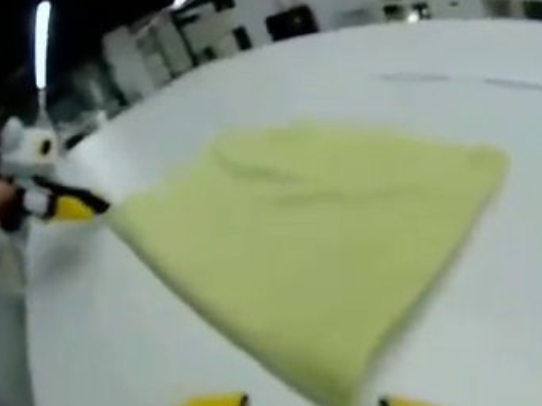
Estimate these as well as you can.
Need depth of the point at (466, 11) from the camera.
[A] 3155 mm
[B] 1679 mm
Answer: [B] 1679 mm
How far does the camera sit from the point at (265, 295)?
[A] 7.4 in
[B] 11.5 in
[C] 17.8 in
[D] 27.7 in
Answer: [A] 7.4 in
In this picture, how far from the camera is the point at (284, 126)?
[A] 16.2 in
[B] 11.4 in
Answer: [A] 16.2 in
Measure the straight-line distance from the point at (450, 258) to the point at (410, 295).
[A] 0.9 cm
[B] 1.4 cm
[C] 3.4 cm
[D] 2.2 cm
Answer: [C] 3.4 cm
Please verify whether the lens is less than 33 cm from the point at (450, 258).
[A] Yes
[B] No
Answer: [A] Yes
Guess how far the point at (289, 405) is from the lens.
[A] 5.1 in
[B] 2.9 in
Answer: [A] 5.1 in
